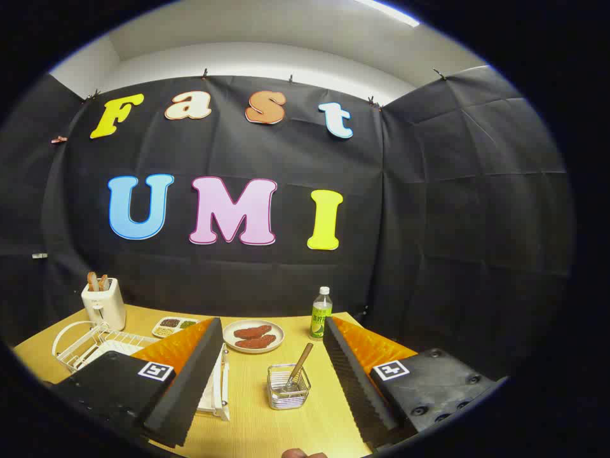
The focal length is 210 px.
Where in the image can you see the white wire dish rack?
(84, 343)

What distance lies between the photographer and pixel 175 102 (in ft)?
2.323

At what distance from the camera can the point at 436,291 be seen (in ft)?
2.473

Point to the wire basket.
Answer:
[288, 386]

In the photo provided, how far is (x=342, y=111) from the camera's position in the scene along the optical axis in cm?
101.1

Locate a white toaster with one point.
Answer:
[103,303]

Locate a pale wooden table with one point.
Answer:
(253,420)

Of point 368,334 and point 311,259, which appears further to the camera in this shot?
point 311,259

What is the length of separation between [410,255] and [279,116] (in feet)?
3.268

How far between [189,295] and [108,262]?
425 mm

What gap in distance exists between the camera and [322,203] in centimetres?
94.0

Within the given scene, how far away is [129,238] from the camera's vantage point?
632 mm

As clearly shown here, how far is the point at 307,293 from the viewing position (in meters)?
0.894

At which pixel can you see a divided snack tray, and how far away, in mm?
[173, 326], 515 mm

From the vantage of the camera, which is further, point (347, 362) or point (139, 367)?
point (347, 362)

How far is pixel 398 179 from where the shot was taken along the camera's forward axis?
100.8 cm

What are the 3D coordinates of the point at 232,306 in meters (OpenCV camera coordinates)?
(-0.296, 0.370, 0.773)

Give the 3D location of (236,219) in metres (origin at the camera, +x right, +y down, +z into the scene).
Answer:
(-0.273, -0.044, 0.796)

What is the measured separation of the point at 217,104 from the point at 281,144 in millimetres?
419

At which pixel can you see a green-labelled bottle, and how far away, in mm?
(319,312), 571 mm

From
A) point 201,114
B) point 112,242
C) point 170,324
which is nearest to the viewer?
point 170,324

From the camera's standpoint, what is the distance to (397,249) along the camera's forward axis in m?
0.975

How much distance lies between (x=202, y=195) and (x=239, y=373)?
72.8 cm
